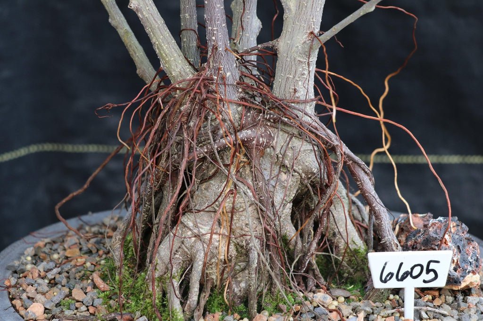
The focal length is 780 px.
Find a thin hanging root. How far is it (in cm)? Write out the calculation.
Position in the image: (253, 281)
Opposite edges: (252, 317), (253, 247)
Apparent size = √((253 − 252)² + (317 − 247)²) = 70 px
True size ≈ 5.0 cm
Distance from the camera = focal length × true size / apparent size = 780 × 5.0 / 70 = 55.7 cm
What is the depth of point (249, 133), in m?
0.551
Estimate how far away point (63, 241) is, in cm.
67.4
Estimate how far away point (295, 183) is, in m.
0.581
